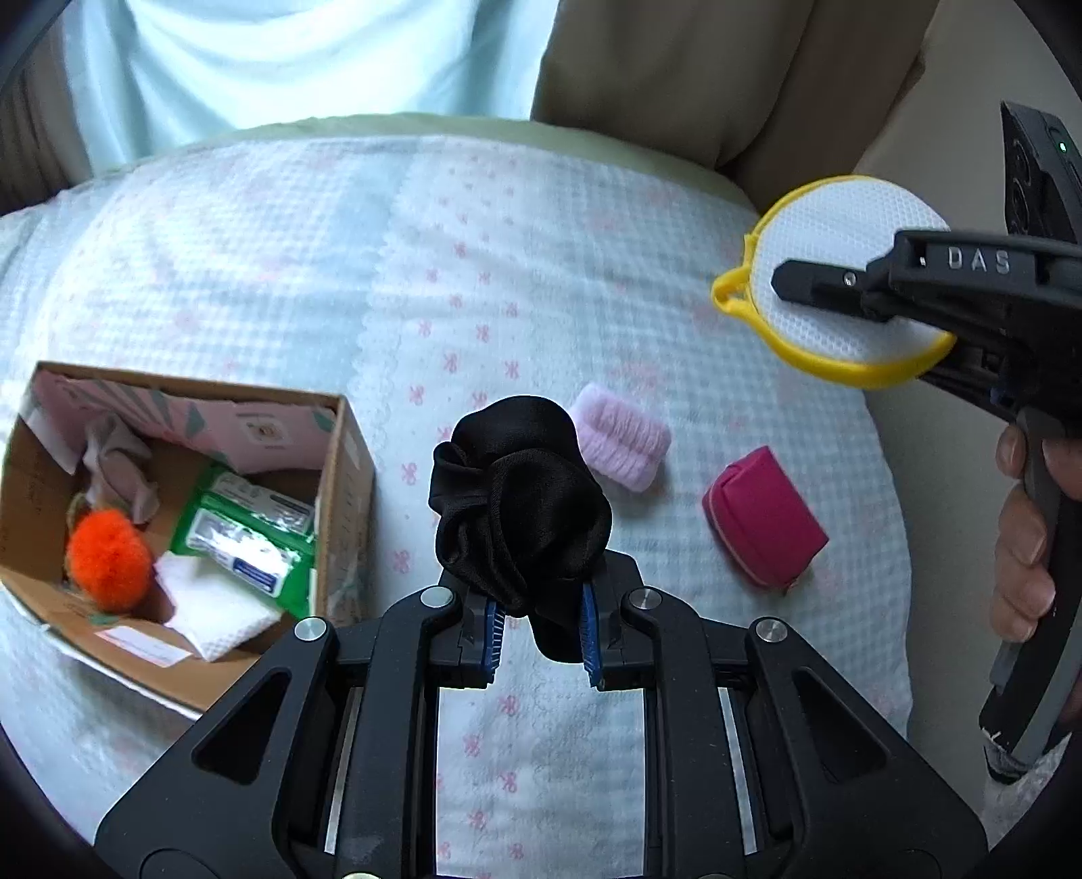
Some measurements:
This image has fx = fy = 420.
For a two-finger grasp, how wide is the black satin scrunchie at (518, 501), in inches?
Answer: ~1.7 in
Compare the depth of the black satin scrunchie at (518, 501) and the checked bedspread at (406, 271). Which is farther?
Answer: the checked bedspread
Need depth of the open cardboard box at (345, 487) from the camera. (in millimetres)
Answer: ~187 mm
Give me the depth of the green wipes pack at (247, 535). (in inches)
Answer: ~8.1 in
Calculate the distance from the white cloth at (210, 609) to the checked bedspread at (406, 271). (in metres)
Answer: ~0.320 m
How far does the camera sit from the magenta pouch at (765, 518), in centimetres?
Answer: ~26.5 cm
